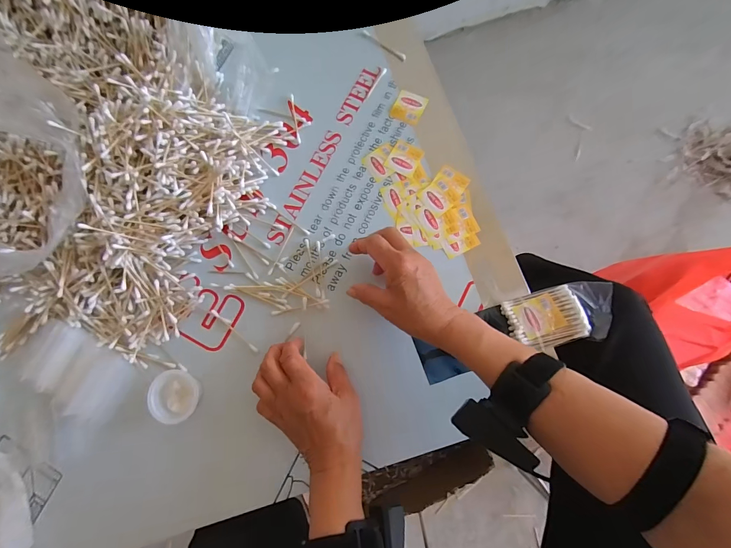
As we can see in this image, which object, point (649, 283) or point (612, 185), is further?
point (612, 185)

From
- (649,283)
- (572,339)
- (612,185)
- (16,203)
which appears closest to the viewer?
(572,339)

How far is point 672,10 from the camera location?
3.172 feet

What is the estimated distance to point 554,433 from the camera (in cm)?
26.8

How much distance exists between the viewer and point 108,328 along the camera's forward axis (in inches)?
16.28

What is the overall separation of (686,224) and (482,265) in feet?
2.637

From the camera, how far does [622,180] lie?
3.088 feet

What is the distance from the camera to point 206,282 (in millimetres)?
425

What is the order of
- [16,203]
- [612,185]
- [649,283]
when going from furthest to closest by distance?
[612,185] → [649,283] → [16,203]

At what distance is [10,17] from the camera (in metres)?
0.417

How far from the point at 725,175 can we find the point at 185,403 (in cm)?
125.6

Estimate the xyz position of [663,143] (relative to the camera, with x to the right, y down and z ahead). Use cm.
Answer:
(79.4, -34.9, 92.9)

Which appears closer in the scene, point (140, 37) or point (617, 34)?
point (140, 37)

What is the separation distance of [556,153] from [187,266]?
907 millimetres

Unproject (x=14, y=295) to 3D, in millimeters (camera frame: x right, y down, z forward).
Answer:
(-416, 26, 413)

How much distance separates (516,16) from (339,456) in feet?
4.086

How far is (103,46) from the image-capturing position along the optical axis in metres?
0.450

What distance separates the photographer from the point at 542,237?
0.867 metres

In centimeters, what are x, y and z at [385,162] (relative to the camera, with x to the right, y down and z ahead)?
(2.5, -14.2, 44.4)

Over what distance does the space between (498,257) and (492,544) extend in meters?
0.745

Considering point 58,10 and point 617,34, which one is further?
point 617,34

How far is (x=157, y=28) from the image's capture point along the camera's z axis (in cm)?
45.0

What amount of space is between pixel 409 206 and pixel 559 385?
0.252m
